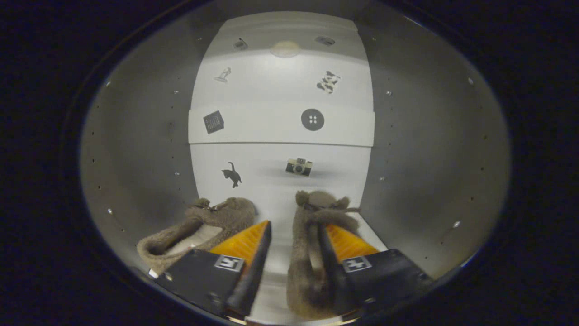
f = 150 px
Depth check: which is nearer the camera, the spot at <386, 211> or the spot at <340, 162>?
=> the spot at <386, 211>
Of the cabinet floor at <271, 198> and the spot at <274, 84>, which sits deeper in the scene?
=> the cabinet floor at <271, 198>
Please compute the straight-line distance between the cabinet floor at <271, 198> and the spot at <340, 162>.
=> 0.147 m
